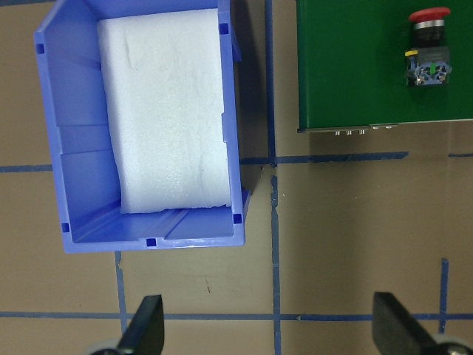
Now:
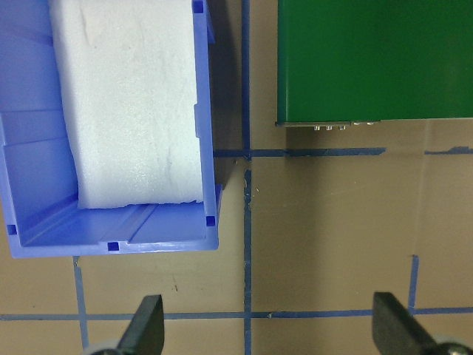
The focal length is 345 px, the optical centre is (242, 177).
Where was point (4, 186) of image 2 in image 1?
[60, 189]
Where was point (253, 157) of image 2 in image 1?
[278, 164]
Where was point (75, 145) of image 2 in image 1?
[118, 155]
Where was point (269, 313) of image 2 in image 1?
[298, 316]
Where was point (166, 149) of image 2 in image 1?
[198, 158]
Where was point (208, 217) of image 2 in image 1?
[235, 215]
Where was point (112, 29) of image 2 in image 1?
[151, 53]
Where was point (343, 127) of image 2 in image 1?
[362, 131]
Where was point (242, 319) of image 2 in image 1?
[271, 321]
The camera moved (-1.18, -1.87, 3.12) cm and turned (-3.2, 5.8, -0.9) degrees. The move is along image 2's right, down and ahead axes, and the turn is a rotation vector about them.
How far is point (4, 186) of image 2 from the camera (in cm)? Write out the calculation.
Same point in image 1: (60, 189)
Lens distortion: small
Without the rotation = (60, 189) rotated by (3.2, -5.8, 0.9) degrees = (13, 167)
Parallax in y = 167 - 186 = -19 px
Pixels from centre = 167 - 177 = -10 px
Depth = (focal length * move down - pixels from centre * move ahead) / parallax = (345 * (-1.87) - (-10) * 3.12) / (-19) = (-645.15 - (-31.2)) / (-19) = -613.95 / (-19) = 32.3 cm
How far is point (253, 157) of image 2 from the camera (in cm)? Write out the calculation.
Same point in image 1: (278, 164)
Lens distortion: small
Without the rotation = (278, 164) rotated by (3.2, -5.8, 0.9) degrees = (243, 145)
Parallax in y = 145 - 157 = -12 px
Pixels from centre = 145 - 177 = -32 px
Depth = (focal length * move down - pixels from centre * move ahead) / parallax = (345 * (-1.87) - (-32) * 3.12) / (-12) = (-645.15 - (-99.84)) / (-12) = -545.31 / (-12) = 45.4 cm
